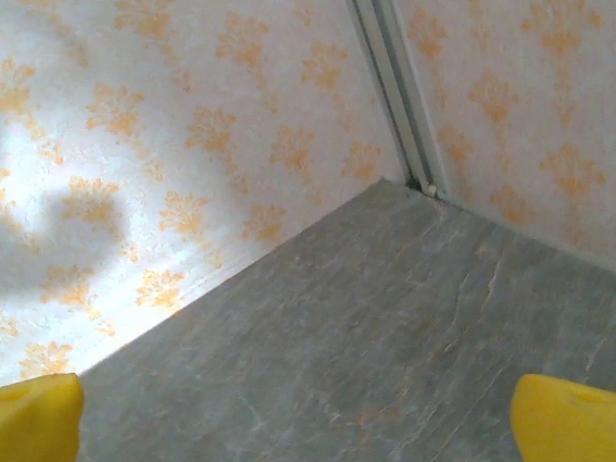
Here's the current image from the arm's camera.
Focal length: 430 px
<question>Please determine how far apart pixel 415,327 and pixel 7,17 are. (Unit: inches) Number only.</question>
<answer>16.7</answer>
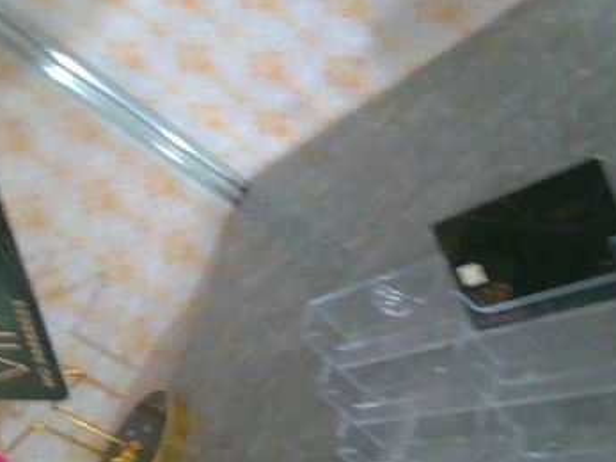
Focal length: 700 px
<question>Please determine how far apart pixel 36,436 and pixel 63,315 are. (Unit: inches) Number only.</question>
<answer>5.7</answer>
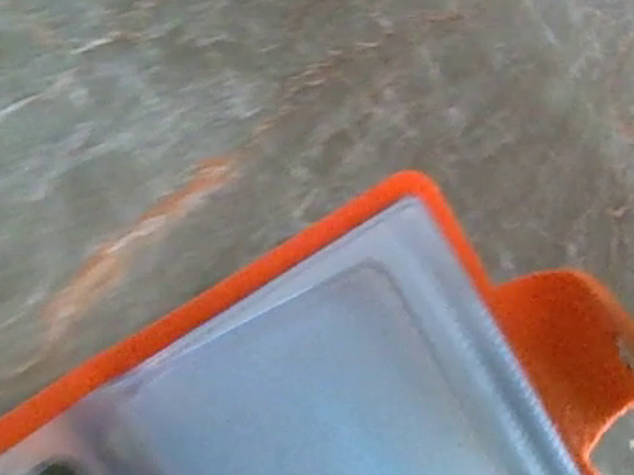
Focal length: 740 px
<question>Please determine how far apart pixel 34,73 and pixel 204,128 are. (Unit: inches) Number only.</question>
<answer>1.3</answer>
